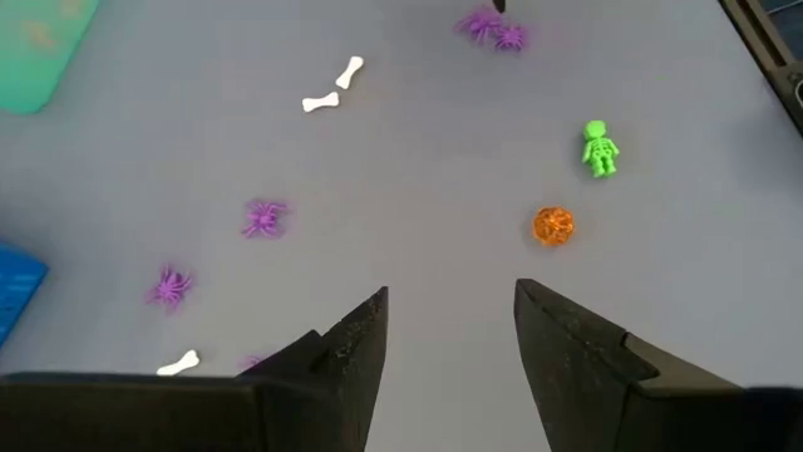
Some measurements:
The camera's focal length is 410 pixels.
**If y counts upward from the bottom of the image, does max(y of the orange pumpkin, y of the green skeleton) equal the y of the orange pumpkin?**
no

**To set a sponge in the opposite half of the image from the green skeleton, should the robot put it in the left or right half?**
left

